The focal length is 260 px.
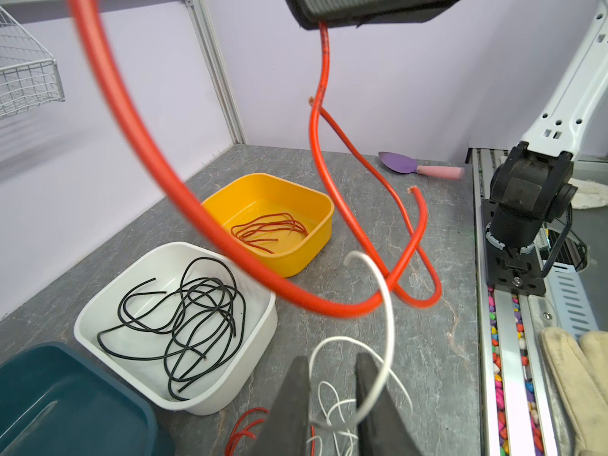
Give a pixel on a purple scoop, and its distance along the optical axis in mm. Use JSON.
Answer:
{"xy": [400, 162], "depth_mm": 606}

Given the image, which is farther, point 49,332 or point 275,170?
point 275,170

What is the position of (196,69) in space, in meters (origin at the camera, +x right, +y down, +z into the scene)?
(-0.301, -0.421, 0.753)

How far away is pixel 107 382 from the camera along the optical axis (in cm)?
28.7

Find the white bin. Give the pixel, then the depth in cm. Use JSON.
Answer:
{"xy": [258, 355], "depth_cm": 32.1}

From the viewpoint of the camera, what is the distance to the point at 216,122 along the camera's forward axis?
0.844 metres

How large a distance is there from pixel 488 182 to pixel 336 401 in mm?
506

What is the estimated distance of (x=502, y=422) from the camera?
0.246 meters

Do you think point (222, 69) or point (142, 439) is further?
point (222, 69)

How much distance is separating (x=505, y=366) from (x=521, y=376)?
16 mm

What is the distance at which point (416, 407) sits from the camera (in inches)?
10.53

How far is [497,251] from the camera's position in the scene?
14.73 inches

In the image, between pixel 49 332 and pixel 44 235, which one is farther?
pixel 44 235

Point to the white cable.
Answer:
(391,328)

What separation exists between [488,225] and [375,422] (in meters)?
0.465

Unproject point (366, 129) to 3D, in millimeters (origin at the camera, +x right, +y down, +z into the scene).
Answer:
(181, -261, 710)

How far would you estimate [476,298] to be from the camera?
13.48 inches

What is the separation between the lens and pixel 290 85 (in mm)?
732

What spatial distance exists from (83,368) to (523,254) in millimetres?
607

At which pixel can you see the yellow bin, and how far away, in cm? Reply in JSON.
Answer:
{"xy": [314, 244], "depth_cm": 41.4}

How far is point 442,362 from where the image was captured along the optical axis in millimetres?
292
